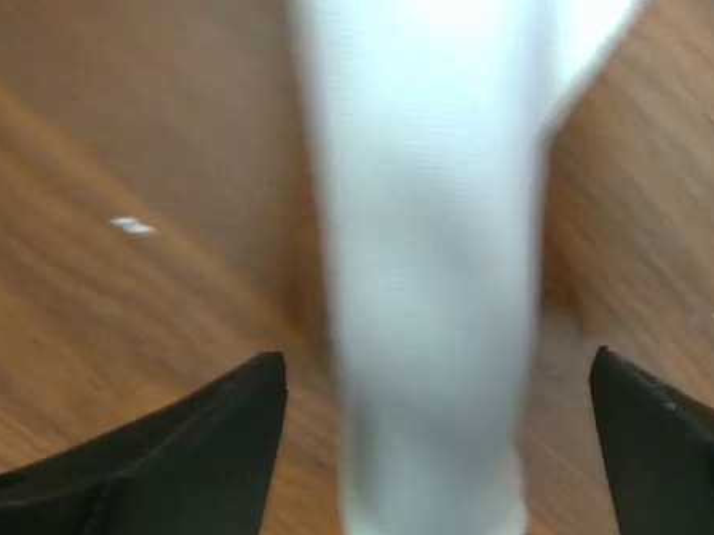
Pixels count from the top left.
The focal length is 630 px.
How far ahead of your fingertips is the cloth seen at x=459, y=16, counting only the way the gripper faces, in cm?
approx. 2.8 cm

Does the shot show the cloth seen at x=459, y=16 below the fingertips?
no

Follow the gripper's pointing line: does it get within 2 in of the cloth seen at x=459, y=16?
no

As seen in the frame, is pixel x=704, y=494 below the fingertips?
yes

